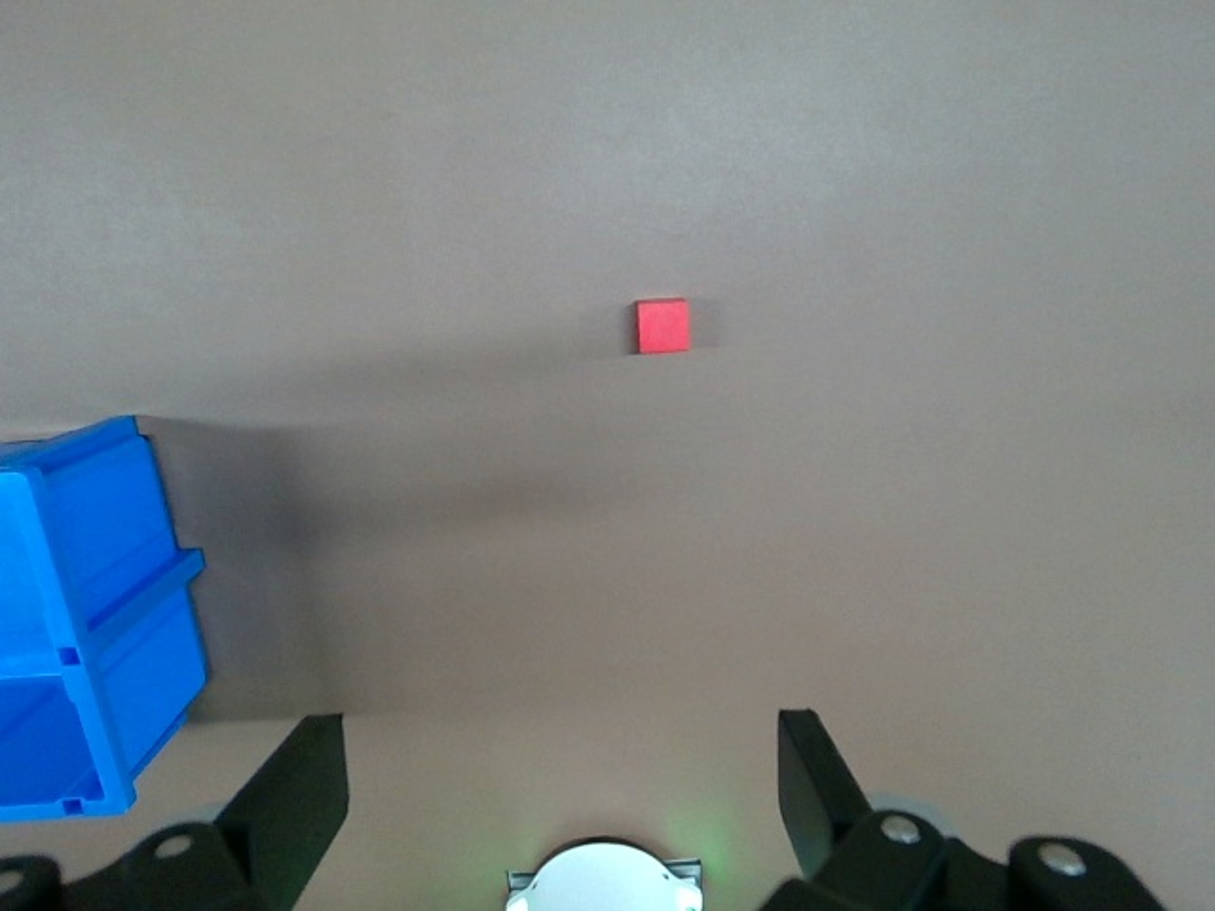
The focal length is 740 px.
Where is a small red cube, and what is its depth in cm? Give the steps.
Pixel: (665, 321)
Endpoints: (662, 298), (665, 352)
Size in pixels = sqrt((665 - 662)**2 + (352 - 298)**2) = 54 px
Physical size ~ 3.8 cm
Depth = focal length * physical size / size in pixels = 740 * 3.8 / 54 = 52.1 cm
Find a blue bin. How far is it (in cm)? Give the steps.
Pixel: (103, 663)
Endpoints: (103, 424), (103, 815)
Size in pixels = 815 - 424 = 391 px
Physical size ~ 27.1 cm
Depth = focal length * physical size / size in pixels = 740 * 27.1 / 391 = 51.3 cm
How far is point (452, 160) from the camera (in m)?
0.519
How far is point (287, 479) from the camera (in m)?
0.588
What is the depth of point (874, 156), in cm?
51.9
